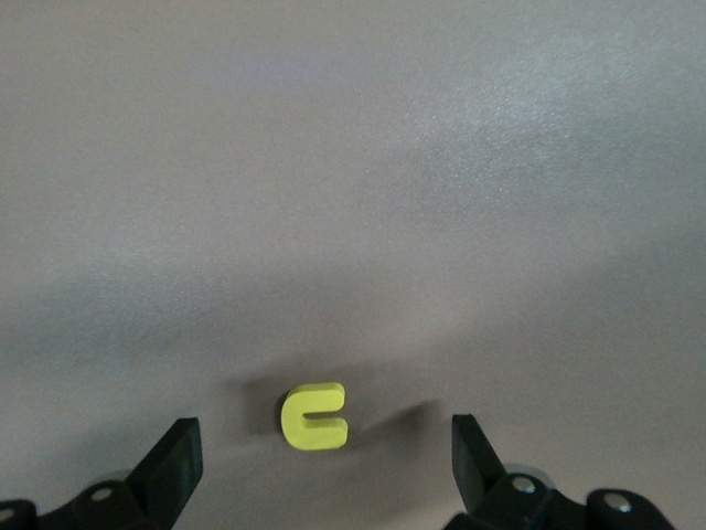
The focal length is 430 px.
> tool tip to the small yellow letter, distance please
0.004 m
